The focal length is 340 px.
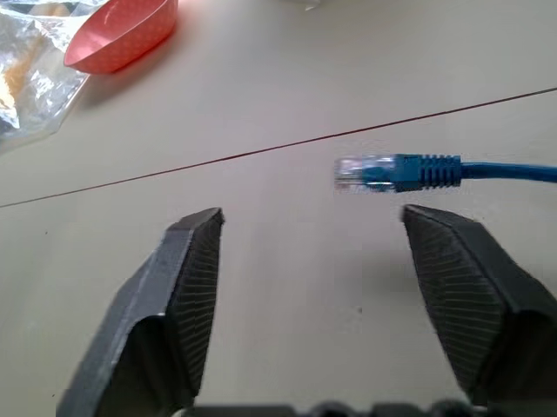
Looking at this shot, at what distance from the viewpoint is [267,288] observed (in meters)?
0.140

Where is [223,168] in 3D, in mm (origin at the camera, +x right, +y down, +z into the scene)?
(-30, -24, 203)

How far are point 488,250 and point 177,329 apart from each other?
0.204 feet

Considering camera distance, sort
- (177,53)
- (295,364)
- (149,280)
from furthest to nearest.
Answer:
1. (177,53)
2. (295,364)
3. (149,280)

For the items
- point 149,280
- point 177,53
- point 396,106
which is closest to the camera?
point 149,280

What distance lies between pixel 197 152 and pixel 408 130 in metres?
0.130

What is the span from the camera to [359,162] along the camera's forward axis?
11.1cm

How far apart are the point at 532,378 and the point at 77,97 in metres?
0.444

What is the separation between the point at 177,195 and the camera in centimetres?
20.8

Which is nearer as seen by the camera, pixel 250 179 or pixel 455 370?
pixel 455 370

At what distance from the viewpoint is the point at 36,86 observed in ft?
1.334

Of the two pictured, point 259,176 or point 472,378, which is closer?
point 472,378

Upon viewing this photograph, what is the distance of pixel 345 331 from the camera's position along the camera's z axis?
0.388 ft

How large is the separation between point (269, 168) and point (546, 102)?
0.123 metres

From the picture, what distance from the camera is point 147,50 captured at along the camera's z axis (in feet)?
1.196

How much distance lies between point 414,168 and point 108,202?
20.9 centimetres

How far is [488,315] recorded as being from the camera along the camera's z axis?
6.1 centimetres

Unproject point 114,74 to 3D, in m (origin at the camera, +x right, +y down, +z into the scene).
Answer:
(-0.174, -0.146, 0.371)

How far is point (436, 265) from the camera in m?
0.082

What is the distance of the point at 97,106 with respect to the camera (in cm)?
34.3

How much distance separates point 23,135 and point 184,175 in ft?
0.927

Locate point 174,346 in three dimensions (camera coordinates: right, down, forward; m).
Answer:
(-0.018, 0.025, 0.062)
